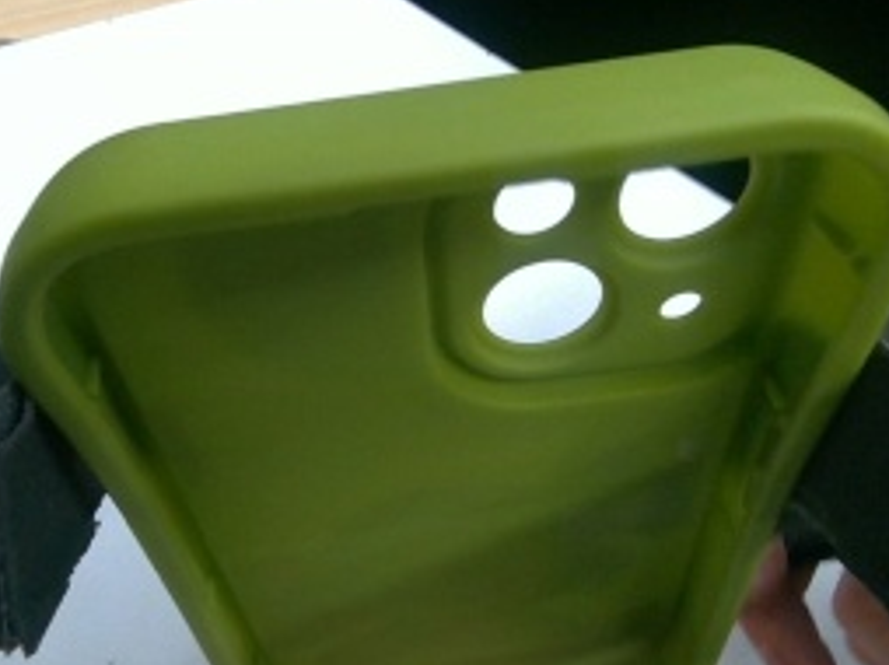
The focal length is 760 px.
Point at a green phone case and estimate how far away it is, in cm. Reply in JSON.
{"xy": [453, 414], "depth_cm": 8.4}
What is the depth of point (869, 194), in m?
0.065
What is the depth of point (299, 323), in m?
0.074
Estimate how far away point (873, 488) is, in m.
0.075
